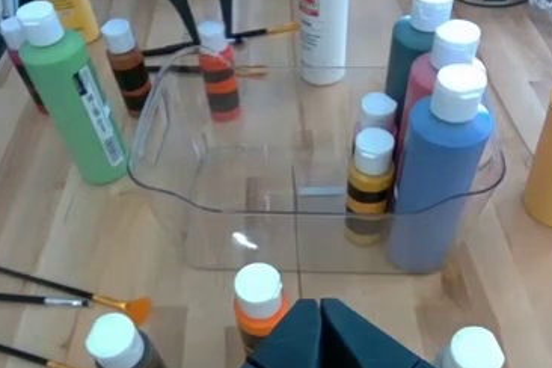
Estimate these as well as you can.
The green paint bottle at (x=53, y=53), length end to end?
about 161 millimeters
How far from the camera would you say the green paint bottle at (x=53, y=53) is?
about 367 millimeters
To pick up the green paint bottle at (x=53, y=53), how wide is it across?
about 48 millimeters
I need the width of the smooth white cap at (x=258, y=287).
about 26 millimeters
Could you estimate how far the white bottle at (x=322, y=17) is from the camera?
about 479 millimeters
